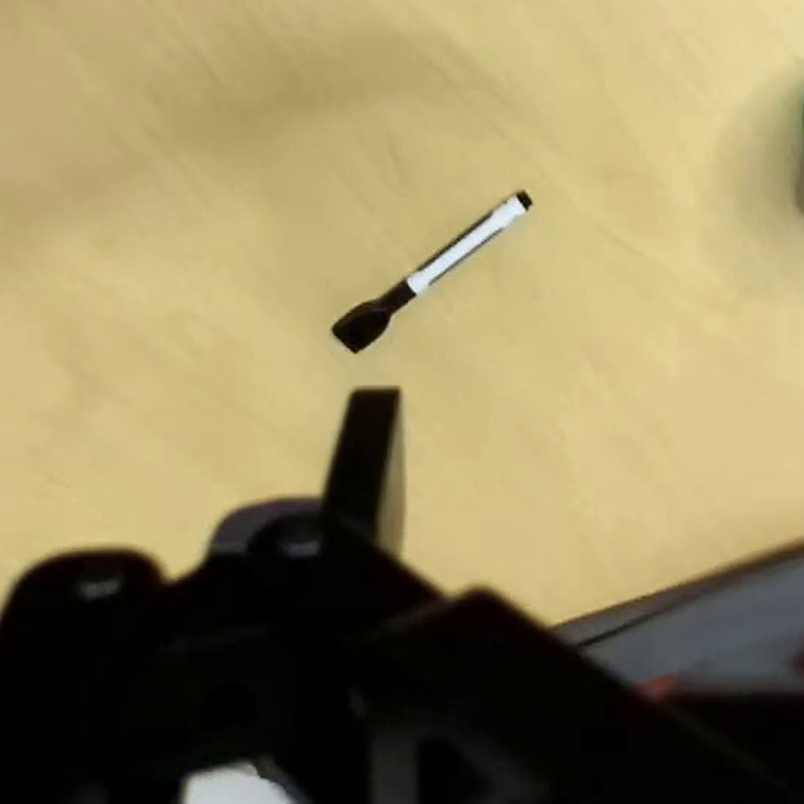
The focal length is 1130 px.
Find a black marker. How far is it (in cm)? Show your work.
Location: (461, 249)
Opposite edges: (340, 342), (531, 199)
Span in the image = sqrt((531 - 340)**2 + (342 - 199)**2) = 239 px
Physical span ~ 12.3 cm
Distance from the camera = focal length * physical span / span in the image = 1130 * 12.3 / 239 = 58.2 cm
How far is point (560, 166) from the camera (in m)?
0.567
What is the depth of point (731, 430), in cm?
68.6
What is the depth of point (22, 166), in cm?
50.6
